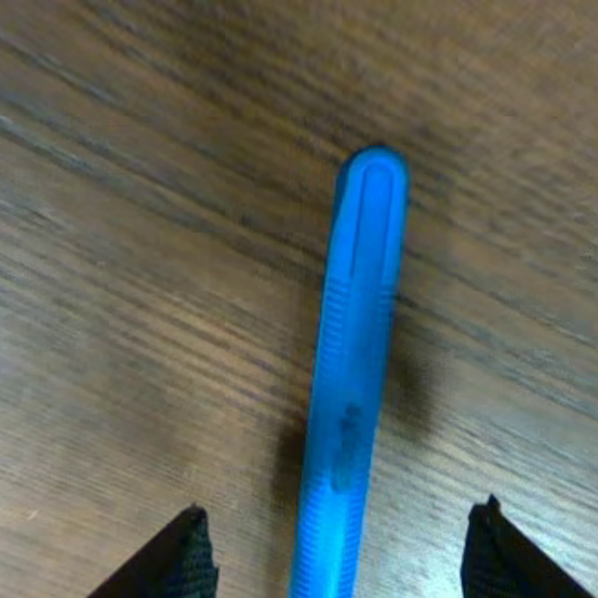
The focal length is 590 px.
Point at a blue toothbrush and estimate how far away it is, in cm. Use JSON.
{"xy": [371, 179], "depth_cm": 8.9}
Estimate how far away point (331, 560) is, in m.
0.095
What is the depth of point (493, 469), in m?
0.112
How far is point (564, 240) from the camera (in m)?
0.101
